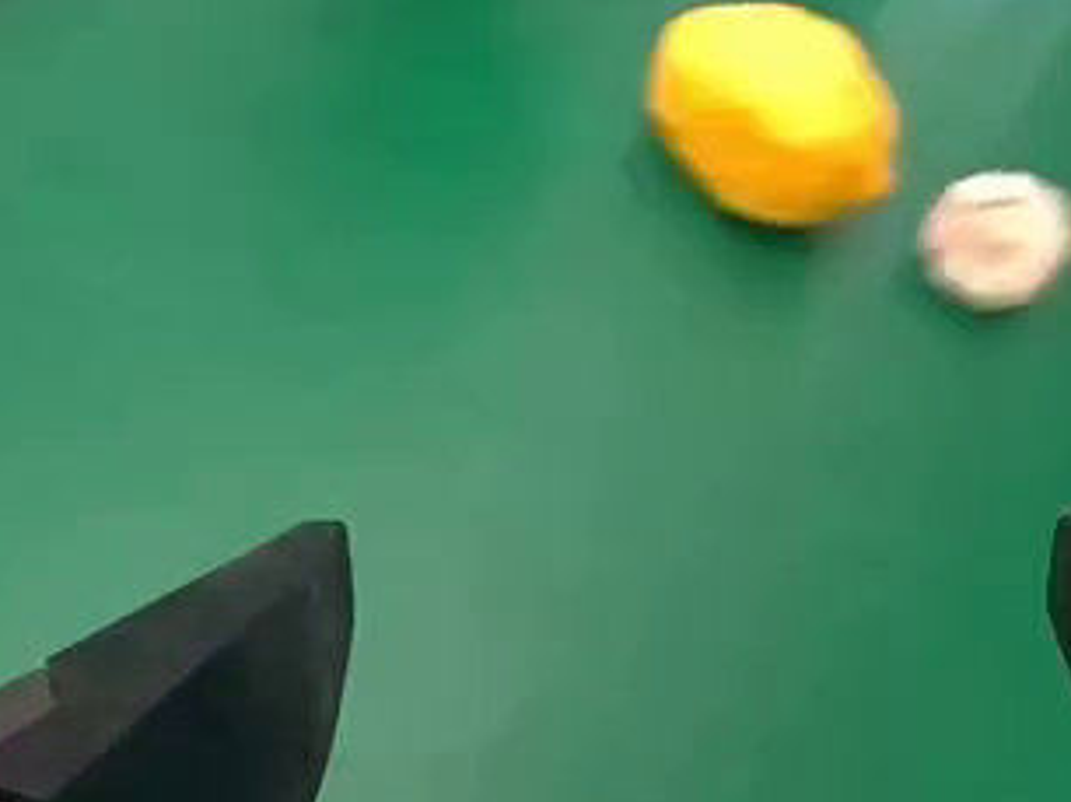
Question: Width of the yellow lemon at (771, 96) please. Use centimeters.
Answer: 6.3 centimetres

